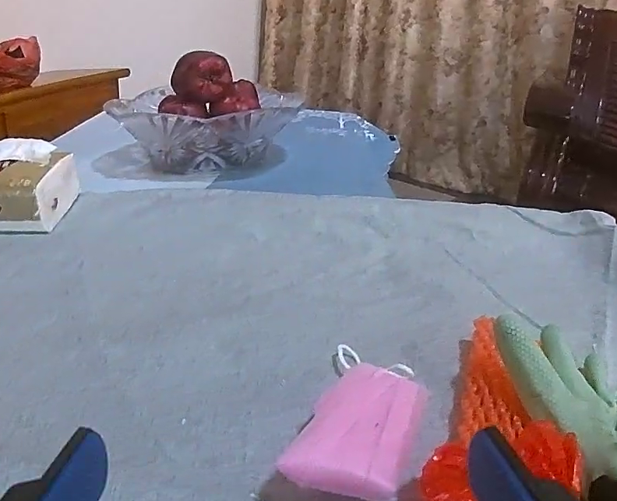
Q: Which object, the point at (40, 121) or the point at (364, 246), has more distance to the camera?
[A] the point at (40, 121) [B] the point at (364, 246)
A: [A] the point at (40, 121)
Q: What's the depth to the point at (126, 113)?
[A] 45 inches [B] 22 inches
A: [B] 22 inches
Q: Tell me: the point at (232, 57) or the point at (290, 250), which is nearer the camera?
[A] the point at (290, 250) [B] the point at (232, 57)
A: [A] the point at (290, 250)
Q: how far apart the point at (364, 246) and the point at (232, 57)
[A] 178 inches [B] 85 inches [C] 123 inches [D] 59 inches
A: [B] 85 inches
Q: Camera distance of the point at (592, 49)?
[A] 58 inches [B] 157 inches [C] 95 inches [D] 258 inches
A: [A] 58 inches
Q: What depth would a depth sensor at the camera report for the point at (460, 343)?
[A] 12 inches [B] 6 inches
A: [A] 12 inches
